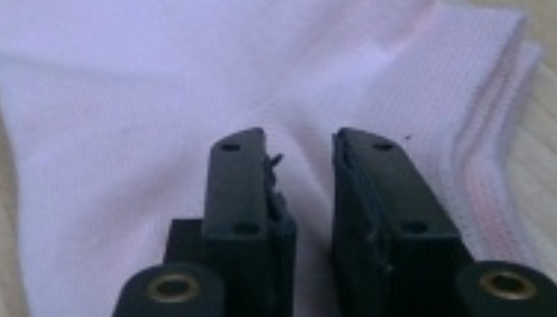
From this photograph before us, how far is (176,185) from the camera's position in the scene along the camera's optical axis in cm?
10.1

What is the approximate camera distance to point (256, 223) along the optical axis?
71 millimetres

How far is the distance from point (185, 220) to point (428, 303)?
32 mm

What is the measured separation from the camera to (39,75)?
0.115 m

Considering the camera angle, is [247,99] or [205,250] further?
[247,99]

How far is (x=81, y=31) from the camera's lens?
0.402 feet

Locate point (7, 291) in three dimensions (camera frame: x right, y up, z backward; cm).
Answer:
(-4.5, -2.2, -10.4)

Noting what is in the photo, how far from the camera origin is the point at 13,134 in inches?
4.32

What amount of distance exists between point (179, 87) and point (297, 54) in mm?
23

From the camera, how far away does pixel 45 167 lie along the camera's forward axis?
101 millimetres

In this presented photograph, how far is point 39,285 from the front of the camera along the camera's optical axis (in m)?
0.094

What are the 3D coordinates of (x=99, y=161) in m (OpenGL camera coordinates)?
(-0.029, 0.000, -0.101)

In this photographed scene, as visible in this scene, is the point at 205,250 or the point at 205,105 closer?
the point at 205,250

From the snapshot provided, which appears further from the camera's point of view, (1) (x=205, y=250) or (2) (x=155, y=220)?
(2) (x=155, y=220)

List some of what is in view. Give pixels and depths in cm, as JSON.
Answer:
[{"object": "pink ankle sock", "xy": [182, 51], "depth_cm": 11.9}]

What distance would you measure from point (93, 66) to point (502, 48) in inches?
2.97

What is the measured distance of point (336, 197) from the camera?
0.092 metres
